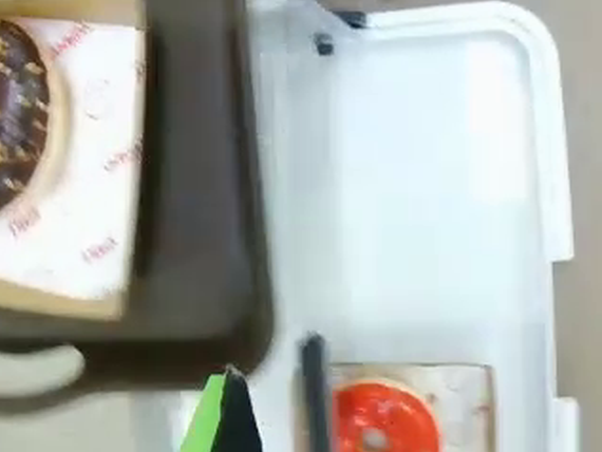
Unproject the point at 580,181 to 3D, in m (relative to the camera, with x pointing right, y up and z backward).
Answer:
(0.196, 0.030, -0.455)

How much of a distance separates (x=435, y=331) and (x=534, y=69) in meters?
0.196

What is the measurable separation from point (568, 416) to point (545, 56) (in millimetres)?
252

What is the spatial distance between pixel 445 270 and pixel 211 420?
1.203 ft

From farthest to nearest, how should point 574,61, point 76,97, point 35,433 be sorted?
point 35,433, point 574,61, point 76,97

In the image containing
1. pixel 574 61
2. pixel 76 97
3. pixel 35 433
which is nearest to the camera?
pixel 76 97

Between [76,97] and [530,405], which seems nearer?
[76,97]

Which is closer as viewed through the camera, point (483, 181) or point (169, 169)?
point (169, 169)

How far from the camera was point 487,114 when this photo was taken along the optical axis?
45.8cm

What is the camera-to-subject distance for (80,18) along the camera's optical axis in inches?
11.06

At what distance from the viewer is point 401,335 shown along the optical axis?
19.10 inches

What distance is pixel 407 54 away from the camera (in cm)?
46.2

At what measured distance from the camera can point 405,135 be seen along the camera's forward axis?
473 mm

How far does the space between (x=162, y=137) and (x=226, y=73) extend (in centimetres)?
4.1

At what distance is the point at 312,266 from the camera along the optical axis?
19.48 inches

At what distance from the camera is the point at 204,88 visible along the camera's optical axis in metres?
0.293

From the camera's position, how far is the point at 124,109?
280mm

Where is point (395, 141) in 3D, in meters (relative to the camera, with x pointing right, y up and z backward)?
(0.066, 0.059, -0.475)

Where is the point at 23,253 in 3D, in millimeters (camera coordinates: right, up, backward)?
(-127, -14, -297)

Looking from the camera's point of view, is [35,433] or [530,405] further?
[35,433]

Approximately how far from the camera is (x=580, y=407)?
0.467 meters

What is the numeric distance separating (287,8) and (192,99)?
0.684 feet

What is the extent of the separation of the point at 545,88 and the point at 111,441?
17.67 inches
